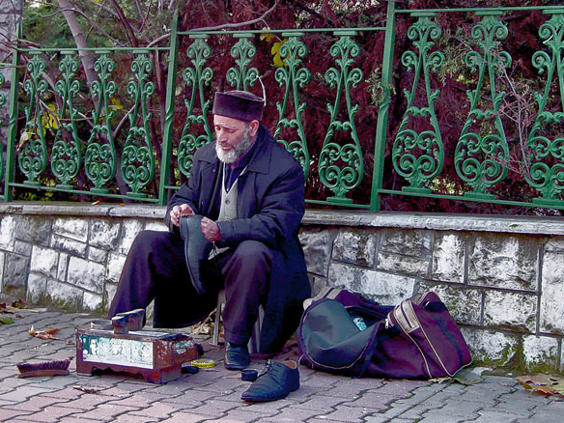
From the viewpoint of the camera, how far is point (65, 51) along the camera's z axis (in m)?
6.35

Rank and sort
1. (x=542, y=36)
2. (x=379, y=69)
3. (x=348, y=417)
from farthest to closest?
(x=379, y=69)
(x=542, y=36)
(x=348, y=417)

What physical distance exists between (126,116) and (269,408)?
3.27 meters

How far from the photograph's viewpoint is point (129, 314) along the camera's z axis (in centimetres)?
433

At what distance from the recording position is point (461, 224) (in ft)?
15.4

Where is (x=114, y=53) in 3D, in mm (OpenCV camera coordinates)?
(-1448, -1365, 7169)

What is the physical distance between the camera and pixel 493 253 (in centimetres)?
460

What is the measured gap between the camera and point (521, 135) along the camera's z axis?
4811mm

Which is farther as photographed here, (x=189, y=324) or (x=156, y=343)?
(x=189, y=324)

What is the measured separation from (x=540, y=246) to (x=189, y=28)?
3395mm

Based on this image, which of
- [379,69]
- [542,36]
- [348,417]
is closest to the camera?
[348,417]

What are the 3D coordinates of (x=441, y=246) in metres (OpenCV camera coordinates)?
(0.93, 0.20, 4.77)

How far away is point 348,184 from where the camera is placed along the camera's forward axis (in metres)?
5.40

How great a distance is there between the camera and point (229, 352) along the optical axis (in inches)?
179

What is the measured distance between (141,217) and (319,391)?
2.24 m

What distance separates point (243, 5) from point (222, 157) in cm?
195

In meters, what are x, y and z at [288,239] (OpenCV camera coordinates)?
(0.04, 0.17, 4.81)

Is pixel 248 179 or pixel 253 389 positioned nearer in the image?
pixel 253 389

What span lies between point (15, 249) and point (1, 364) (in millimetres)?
2009

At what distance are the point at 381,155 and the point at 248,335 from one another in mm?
1511

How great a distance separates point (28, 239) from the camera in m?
6.34

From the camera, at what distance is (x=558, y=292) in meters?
4.41

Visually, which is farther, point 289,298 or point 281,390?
point 289,298
